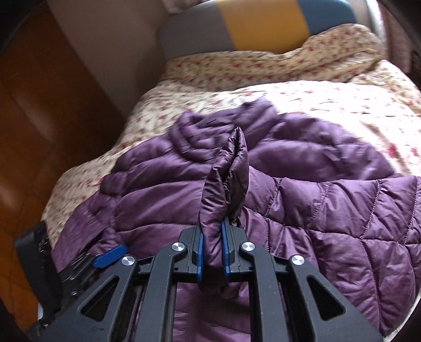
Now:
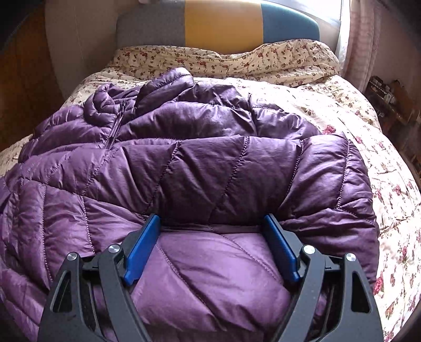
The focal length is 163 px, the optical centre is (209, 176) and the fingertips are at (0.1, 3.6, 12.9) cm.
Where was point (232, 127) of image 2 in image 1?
[325, 167]
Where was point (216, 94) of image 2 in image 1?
[304, 130]
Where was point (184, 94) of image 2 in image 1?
[276, 131]
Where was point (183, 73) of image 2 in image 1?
[265, 105]
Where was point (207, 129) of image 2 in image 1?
[307, 171]
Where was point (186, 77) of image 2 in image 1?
[270, 110]
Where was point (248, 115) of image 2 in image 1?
[334, 153]
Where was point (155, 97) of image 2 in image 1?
[251, 135]
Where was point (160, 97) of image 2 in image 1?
[255, 135]
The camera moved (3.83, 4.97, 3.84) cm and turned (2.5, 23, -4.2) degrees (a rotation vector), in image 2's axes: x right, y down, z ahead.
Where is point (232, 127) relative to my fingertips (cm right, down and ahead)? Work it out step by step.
In image 1: (325, 167)
Lens distortion: large, but it has little effect on this depth
With the camera's turn undone = (325, 167) rotated by (-2.5, -23, 4.2) degrees = (245, 180)
Disparity in y = 180 - 127 = 53 px
Pixels from centre = 180 - 176 = 4 px
Depth = (focal length · move down - pixels from centre · move ahead) / disparity = (163 · 4.97 - 4 · 3.84) / 53 = (810.11 - 15.36) / 53 = 794.75 / 53 = 15.0 cm
Right of the camera ≈ 2.2 cm
Down from the camera ≈ -4.7 cm
Offset = (right, down, depth) - fingertips = (2.2, -4.7, 15.0) - (0.1, 3.6, 12.9) = (2.1, -8.3, 2.1) cm
Would the fingertips close on that exact spot? no
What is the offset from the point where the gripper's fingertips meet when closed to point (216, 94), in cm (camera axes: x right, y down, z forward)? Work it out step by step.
In image 1: (304, 130)
Lens distortion: large, but it has little effect on this depth
With the camera's turn undone = (304, 130) rotated by (-2.5, -23, 4.2) degrees = (232, 147)
Disparity in y = 147 - 94 = 53 px
Pixels from centre = 147 - 176 = -29 px
Depth = (focal length · move down - pixels from centre · move ahead) / disparity = (163 · 4.97 - (-29) · 3.84) / 53 = (810.11 - (-111.36)) / 53 = 921.47 / 53 = 17.4 cm
Right of the camera ≈ 0.8 cm
Down from the camera ≈ -9.7 cm
Offset = (right, down, depth) - fingertips = (0.8, -9.7, 17.4) - (0.1, 3.6, 12.9) = (0.7, -13.3, 4.5) cm
Would the fingertips close on that exact spot? no
